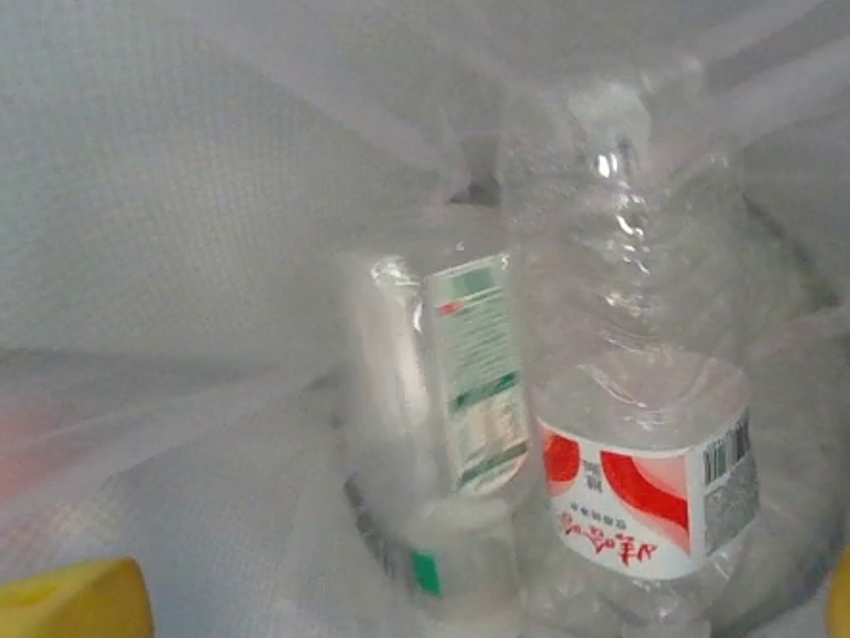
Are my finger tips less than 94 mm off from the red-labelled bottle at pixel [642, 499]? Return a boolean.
False

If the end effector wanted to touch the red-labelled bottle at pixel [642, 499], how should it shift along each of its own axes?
Right by 4.8 cm; down by 7.7 cm; forward by 11.0 cm

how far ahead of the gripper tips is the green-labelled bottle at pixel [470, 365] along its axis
16.2 cm

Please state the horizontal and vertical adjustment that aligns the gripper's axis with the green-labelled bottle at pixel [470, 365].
Left by 0.4 cm; down by 6.0 cm

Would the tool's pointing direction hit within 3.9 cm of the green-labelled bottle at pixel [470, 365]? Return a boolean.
False

